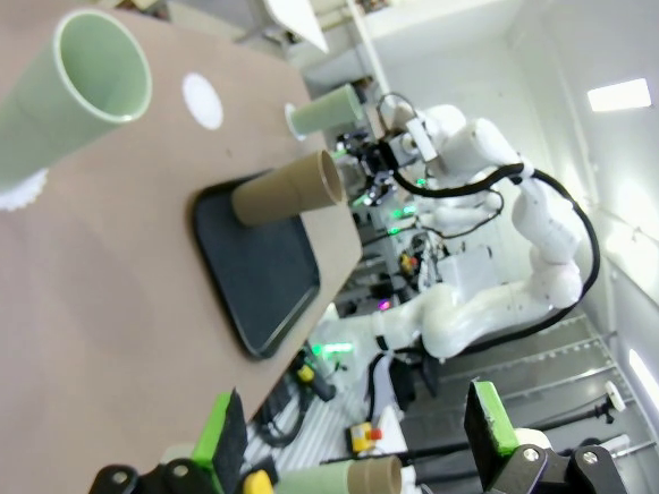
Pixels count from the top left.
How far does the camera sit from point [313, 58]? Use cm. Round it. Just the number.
388
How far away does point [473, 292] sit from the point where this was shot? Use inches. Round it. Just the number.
99
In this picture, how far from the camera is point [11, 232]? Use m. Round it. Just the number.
0.28
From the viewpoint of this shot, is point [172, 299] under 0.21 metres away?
No.
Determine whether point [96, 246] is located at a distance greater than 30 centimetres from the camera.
Yes.
